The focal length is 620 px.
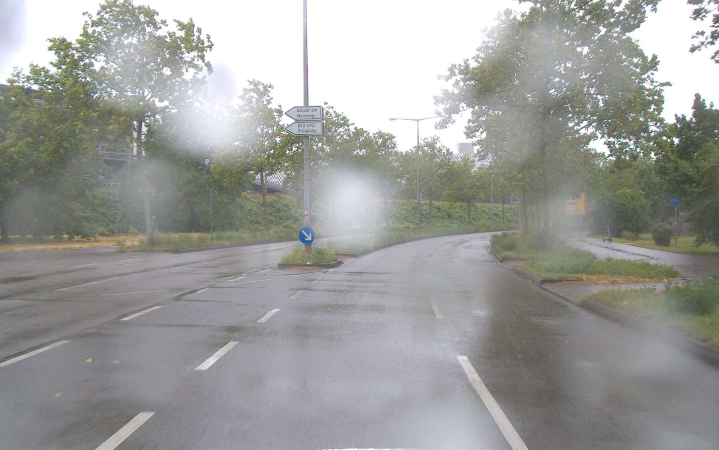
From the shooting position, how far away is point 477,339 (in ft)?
26.1

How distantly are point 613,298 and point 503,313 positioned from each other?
237cm

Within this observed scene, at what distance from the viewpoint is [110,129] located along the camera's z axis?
83.3ft

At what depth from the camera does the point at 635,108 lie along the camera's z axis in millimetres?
22375

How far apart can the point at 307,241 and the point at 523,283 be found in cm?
779

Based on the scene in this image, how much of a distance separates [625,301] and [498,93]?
2014cm

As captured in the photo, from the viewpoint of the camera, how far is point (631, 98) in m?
22.9

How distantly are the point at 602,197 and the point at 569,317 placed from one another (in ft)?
155

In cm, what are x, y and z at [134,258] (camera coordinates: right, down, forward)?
(-847, 119, 2335)

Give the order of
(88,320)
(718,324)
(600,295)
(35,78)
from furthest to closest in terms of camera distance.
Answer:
(35,78) → (600,295) → (88,320) → (718,324)

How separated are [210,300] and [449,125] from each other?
18874 millimetres

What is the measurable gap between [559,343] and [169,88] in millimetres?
21809

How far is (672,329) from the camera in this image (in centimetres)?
858

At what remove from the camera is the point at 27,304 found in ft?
34.7

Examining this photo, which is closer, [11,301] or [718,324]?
[718,324]

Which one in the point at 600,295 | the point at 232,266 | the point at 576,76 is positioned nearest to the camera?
the point at 600,295

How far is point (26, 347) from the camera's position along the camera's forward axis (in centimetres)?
724

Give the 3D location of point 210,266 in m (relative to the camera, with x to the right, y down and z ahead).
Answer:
(-4.73, 1.26, 19.65)

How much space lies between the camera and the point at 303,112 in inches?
823

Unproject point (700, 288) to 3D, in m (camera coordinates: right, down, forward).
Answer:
(5.22, 0.93, 9.39)

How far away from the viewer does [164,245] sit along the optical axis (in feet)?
93.8

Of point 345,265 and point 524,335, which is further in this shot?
point 345,265

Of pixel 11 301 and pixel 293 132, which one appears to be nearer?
pixel 11 301
